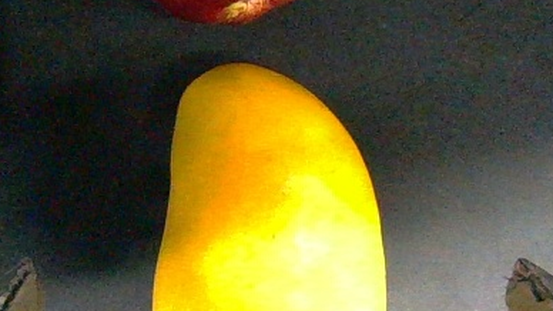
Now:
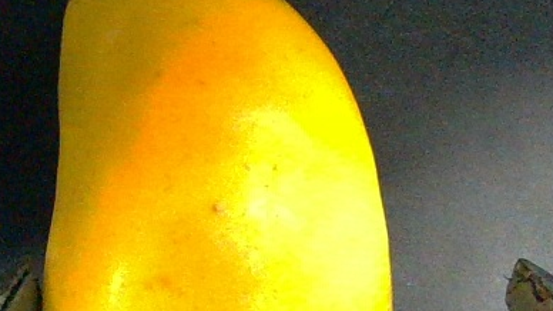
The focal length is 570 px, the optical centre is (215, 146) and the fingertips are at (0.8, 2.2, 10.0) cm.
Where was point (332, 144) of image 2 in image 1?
[350, 202]
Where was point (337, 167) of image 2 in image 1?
[352, 217]
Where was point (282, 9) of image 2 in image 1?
[322, 113]
